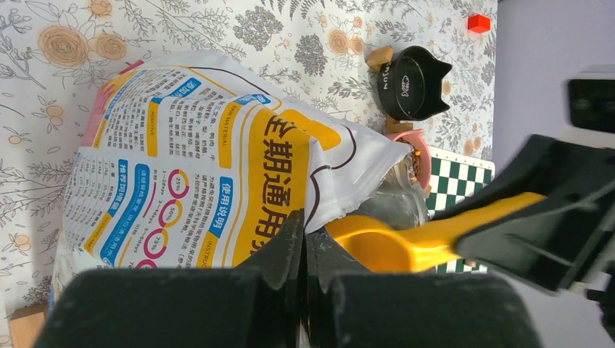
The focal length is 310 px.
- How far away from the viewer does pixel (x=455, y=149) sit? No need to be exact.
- I'd say 0.70 m.
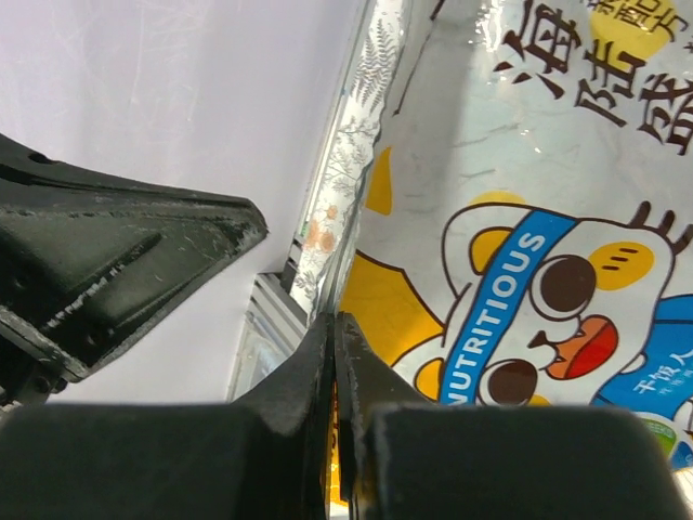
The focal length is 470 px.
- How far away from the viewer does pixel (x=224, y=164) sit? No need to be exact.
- I'd say 0.61 m.
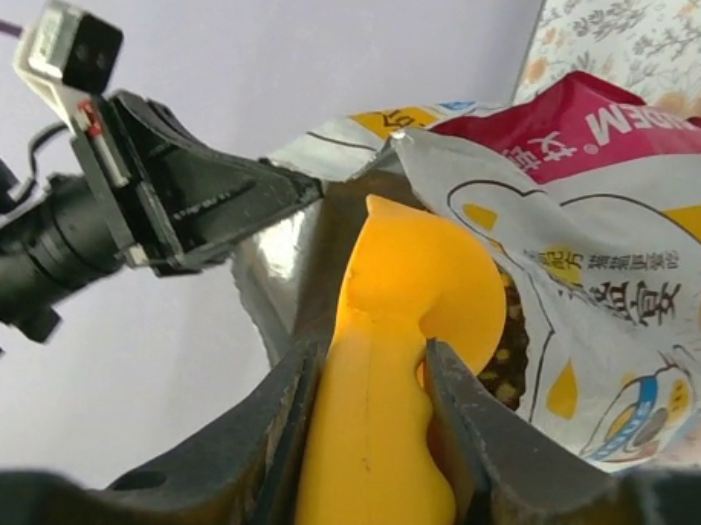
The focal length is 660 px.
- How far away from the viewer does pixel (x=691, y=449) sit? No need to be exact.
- I'd say 0.42 m.
